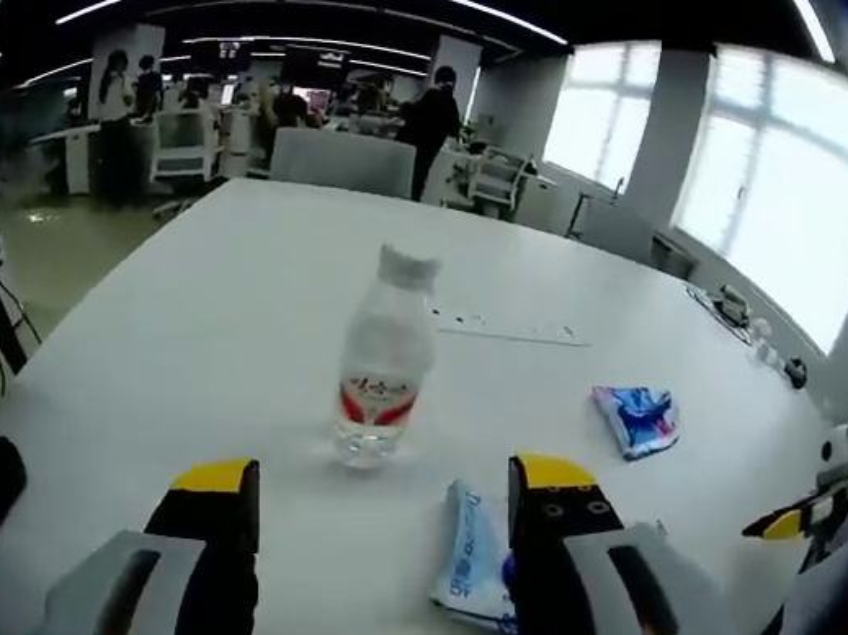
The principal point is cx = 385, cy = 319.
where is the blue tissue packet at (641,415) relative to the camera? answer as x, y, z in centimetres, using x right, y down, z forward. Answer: (30.7, 12.6, 31.4)
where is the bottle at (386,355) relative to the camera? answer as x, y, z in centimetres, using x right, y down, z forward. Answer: (0.1, 2.4, 18.2)
